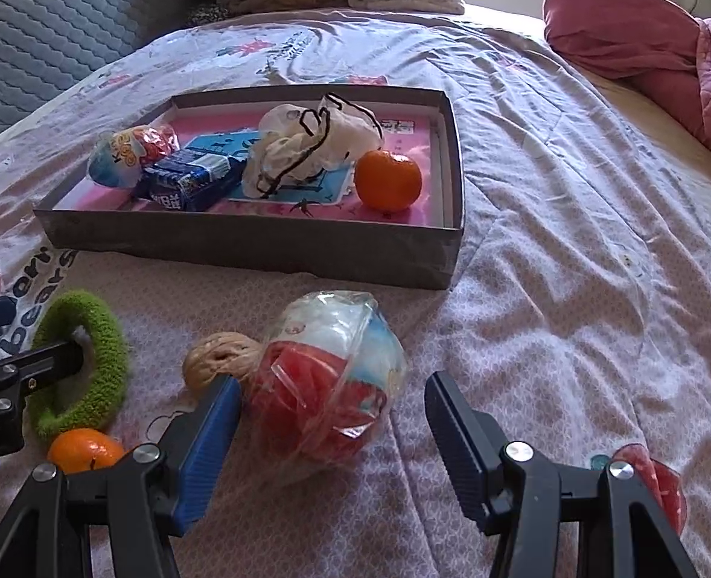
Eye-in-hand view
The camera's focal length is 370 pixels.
Input: Determine the distance from the wrapped red ball at pixel (x=331, y=375) to the spot at (x=428, y=110).
1. 12.1in 2. 7.9in
Output: 1
Input: Tell me the distance from the camera to the tray at pixel (x=249, y=241).
1. 7.3in 2. 12.0in
Output: 1
Input: I'd like the distance from the camera to the spot at (x=409, y=125).
1. 12.2in 2. 6.2in 3. 3.2in
Output: 1
Input: Where along the depth axis is the spot at (x=504, y=561), counting from the camera?
1. 2.7in 2. 1.9in
Output: 2
Input: Okay, the spot at (x=555, y=409) versus the wrapped red ball at pixel (x=331, y=375): which one's closer to the camera?
1. the spot at (x=555, y=409) 2. the wrapped red ball at pixel (x=331, y=375)
Output: 2
